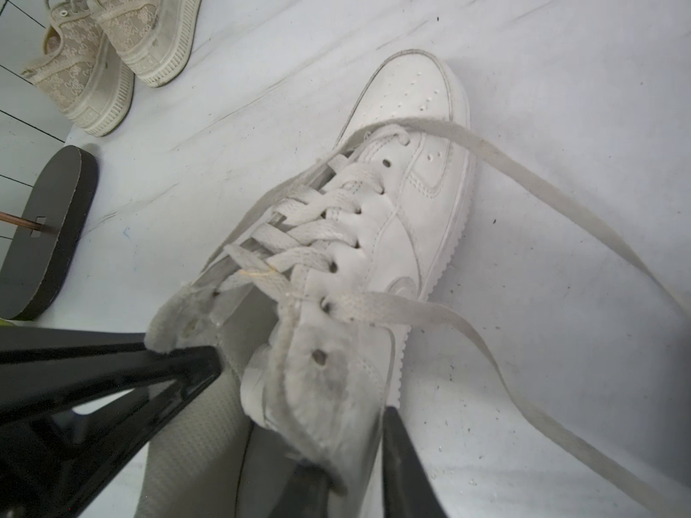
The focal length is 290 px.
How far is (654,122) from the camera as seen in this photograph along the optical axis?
0.509 feet

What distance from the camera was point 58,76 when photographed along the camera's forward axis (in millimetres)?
359

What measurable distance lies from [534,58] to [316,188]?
188mm

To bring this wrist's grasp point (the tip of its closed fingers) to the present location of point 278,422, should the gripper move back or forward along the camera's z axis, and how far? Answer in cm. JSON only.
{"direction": "back", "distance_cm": 2.4}

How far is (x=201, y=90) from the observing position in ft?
1.14

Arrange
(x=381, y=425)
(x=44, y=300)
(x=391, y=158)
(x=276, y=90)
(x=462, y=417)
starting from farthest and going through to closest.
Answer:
(x=44, y=300) > (x=276, y=90) > (x=462, y=417) > (x=391, y=158) > (x=381, y=425)

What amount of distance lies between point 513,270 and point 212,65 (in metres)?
0.39

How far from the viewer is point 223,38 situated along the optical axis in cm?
35.6

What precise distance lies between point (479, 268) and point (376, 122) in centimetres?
10.0

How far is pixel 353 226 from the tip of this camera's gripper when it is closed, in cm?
6.4

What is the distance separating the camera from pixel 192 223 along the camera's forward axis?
294mm

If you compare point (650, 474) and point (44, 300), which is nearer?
point (650, 474)

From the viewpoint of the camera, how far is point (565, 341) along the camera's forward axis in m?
0.15

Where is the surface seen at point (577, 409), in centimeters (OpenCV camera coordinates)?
(11.7, 7.1, 13.9)

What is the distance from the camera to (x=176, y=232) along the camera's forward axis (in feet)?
0.99

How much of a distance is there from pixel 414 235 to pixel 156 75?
416 mm

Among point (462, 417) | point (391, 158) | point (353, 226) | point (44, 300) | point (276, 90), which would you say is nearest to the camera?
point (353, 226)

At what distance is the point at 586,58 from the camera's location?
7.04 inches

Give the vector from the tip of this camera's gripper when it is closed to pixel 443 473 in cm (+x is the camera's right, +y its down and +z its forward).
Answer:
(4.8, 5.9, 6.1)

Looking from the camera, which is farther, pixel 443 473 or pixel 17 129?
pixel 17 129

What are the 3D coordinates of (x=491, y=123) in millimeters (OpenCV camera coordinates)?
(101, -86, 193)

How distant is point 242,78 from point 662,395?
405 mm

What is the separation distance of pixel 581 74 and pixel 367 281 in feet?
0.65

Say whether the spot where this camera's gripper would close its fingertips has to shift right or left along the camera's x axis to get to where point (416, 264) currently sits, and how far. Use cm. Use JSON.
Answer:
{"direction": "right", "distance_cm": 2.7}

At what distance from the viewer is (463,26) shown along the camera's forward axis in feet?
0.73

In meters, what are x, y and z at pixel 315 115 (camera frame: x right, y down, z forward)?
(-0.026, -0.120, 0.262)

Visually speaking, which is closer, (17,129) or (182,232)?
(182,232)
